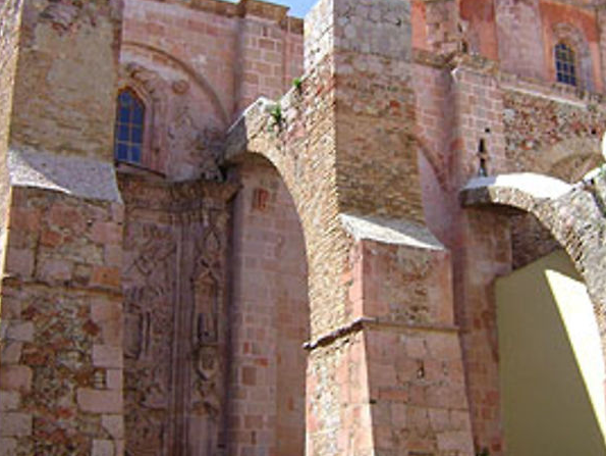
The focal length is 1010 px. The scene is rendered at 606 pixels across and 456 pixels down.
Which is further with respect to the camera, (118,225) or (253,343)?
(253,343)

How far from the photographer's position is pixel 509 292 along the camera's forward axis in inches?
555

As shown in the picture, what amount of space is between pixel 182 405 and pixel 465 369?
3881mm

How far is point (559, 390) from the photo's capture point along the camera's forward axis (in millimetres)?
12793

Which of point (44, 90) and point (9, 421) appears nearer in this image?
point (9, 421)

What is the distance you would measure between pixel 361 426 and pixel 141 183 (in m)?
5.31

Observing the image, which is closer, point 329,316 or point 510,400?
point 329,316

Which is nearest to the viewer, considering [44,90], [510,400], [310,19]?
[44,90]

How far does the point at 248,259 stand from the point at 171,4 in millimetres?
4003

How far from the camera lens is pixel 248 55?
1454 cm

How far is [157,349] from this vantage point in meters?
12.7

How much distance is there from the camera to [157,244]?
43.3 ft

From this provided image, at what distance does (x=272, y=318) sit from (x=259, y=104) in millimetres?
2741

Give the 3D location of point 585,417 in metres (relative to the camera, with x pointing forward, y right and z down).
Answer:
(12.17, 3.37, 2.26)

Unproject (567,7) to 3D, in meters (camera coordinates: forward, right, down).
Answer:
(20.22, 5.30, -4.41)

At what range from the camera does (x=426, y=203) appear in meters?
15.0

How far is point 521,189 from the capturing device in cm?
1354

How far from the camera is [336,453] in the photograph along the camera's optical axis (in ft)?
31.6

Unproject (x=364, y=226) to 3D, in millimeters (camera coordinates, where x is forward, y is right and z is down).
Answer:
(10112, 610, -11)

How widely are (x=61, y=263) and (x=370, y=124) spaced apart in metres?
3.80

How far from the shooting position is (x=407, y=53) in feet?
37.2

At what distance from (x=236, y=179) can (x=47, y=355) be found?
5734mm

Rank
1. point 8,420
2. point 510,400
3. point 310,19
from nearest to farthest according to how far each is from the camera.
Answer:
point 8,420 → point 310,19 → point 510,400
